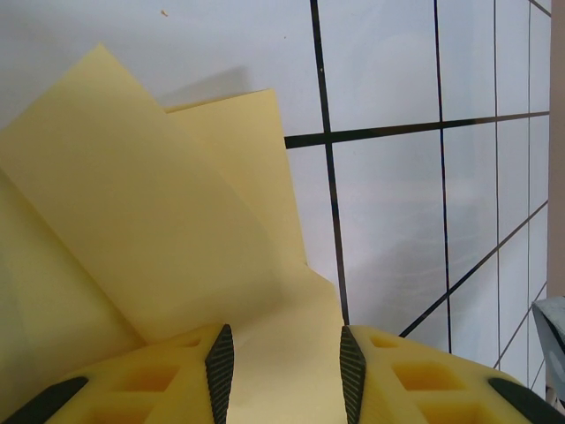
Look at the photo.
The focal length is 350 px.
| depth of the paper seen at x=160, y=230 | 8.5 centimeters |
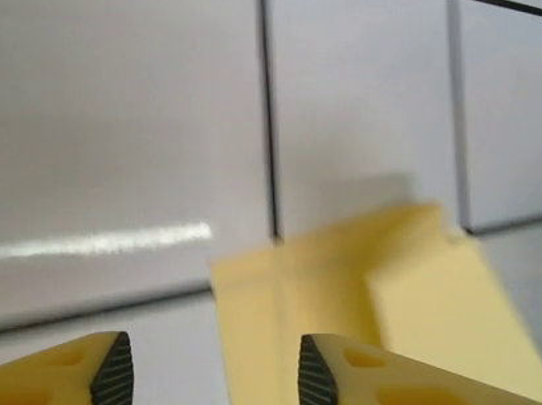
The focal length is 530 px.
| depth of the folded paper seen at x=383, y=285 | 18.5 centimeters |
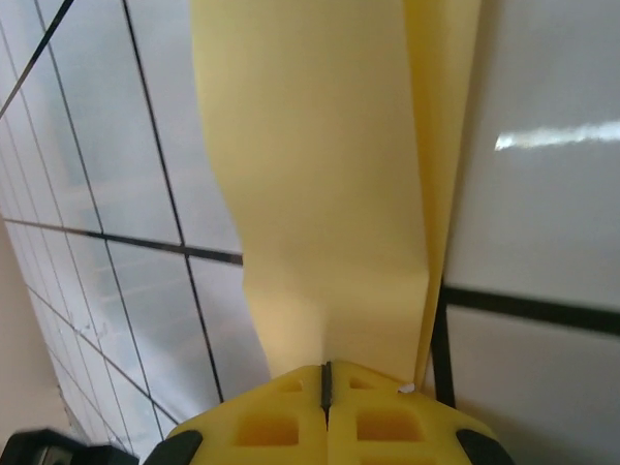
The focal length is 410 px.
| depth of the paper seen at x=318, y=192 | 8.0 centimeters |
